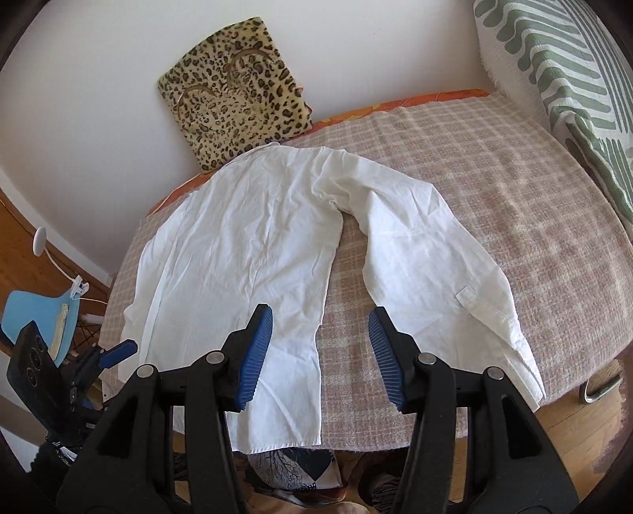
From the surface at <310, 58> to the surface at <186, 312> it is 25 inches.
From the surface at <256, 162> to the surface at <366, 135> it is 10 inches.
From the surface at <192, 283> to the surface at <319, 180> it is 11 inches.
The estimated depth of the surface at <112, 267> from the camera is 52 inches.
